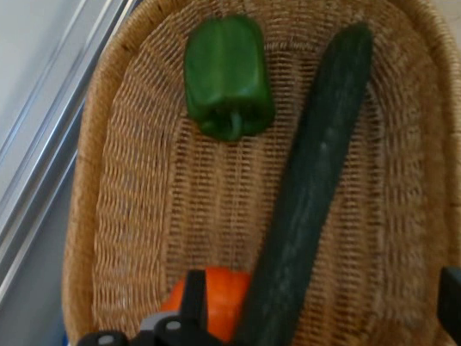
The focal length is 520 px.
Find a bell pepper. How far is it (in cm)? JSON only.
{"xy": [227, 76], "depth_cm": 37.3}
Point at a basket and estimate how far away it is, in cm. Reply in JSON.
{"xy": [128, 212], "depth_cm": 41.5}
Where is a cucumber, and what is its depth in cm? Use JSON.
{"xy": [313, 186], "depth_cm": 34.6}
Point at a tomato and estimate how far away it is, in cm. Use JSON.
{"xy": [221, 298], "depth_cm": 34.1}
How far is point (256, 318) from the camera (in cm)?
31.8
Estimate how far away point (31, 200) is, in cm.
47.6
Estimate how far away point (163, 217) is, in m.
0.42
